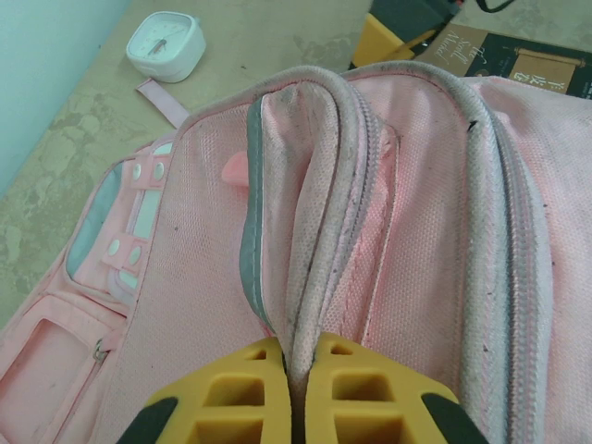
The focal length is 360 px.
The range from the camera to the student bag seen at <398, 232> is 11 cm.
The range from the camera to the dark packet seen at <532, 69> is 41 cm.
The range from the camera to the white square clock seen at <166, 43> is 48 cm.
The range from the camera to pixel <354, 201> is 9 cm.
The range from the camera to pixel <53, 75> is 55 cm.
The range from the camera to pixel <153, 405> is 6 cm.
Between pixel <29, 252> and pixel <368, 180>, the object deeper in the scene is pixel <29, 252>.
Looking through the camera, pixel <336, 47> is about 49 cm away.
